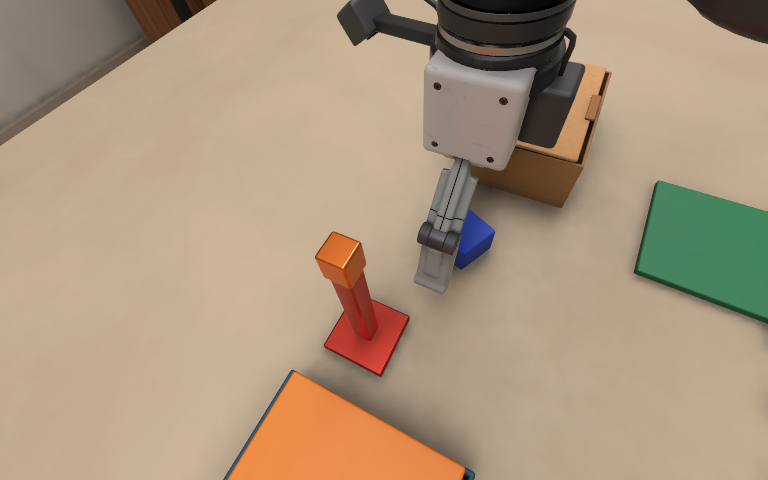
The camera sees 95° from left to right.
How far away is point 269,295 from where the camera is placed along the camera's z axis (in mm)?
338

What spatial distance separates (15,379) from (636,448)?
1.661 feet

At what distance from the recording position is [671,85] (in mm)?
458

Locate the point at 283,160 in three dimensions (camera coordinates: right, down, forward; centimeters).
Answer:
(-12.4, -9.8, 43.9)

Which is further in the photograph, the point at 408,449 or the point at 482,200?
the point at 482,200

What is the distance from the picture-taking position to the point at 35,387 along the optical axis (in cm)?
30.7

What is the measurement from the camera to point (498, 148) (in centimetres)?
19.3

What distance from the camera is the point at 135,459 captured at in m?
0.27

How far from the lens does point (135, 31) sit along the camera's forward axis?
203.7 cm

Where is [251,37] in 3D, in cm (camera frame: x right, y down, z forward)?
(-23.0, -35.2, 61.7)

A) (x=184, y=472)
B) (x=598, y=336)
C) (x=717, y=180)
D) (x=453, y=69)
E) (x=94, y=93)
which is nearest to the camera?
(x=453, y=69)

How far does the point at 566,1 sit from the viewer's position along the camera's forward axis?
0.15 meters

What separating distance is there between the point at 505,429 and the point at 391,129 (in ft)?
1.15

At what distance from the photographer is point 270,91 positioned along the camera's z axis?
0.52 m

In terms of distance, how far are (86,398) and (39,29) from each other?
2.26 metres

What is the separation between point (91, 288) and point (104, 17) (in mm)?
2295

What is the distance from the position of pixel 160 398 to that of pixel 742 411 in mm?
445

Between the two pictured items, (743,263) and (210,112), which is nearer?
(743,263)

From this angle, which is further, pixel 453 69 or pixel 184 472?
pixel 184 472

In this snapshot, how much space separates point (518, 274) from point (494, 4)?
0.773ft

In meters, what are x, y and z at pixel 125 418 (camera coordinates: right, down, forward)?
(-0.209, 0.145, 0.287)

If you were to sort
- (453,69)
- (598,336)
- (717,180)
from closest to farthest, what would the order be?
(453,69) → (598,336) → (717,180)

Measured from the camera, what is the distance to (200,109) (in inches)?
20.16
